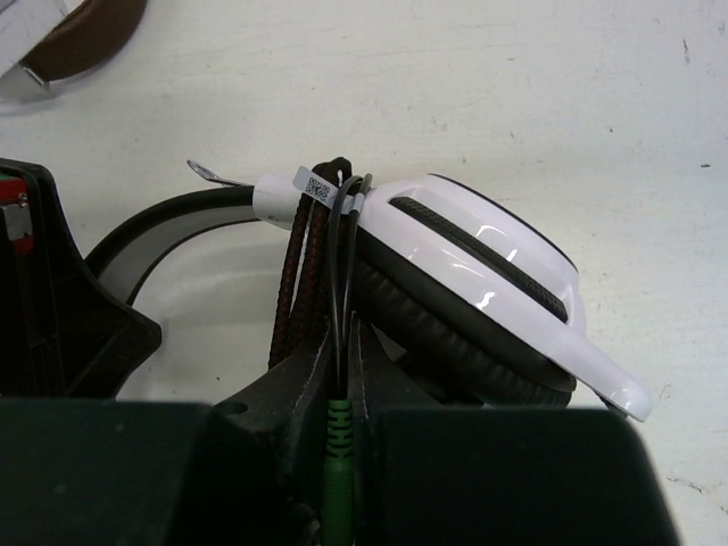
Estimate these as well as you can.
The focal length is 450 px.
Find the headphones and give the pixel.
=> <478, 284>
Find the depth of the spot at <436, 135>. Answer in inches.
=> Around 9.8 inches
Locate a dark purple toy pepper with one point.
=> This image doesn't seem to have a dark purple toy pepper in it.
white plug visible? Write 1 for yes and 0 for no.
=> 0
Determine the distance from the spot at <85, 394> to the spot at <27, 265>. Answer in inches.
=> Around 2.9 inches
